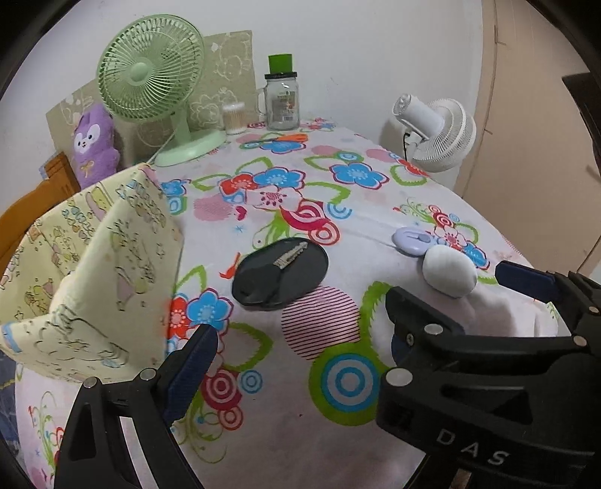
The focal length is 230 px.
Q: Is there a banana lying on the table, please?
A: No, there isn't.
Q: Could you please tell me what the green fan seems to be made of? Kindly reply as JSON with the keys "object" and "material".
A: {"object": "green fan", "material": "plastic"}
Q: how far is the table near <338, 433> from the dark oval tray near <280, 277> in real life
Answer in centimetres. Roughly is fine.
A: Best guess: 11 centimetres.
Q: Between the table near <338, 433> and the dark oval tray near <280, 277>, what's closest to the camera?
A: Should be the table.
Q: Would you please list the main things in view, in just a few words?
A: Two fans, purple toy, jar, dark oval tray, patterned container, white round object, floral tablecloth, black gripper.
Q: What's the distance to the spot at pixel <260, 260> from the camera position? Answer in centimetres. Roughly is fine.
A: Somewhere near 17 centimetres.
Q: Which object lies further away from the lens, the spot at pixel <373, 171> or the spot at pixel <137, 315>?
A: The more distant is the spot at pixel <373, 171>.
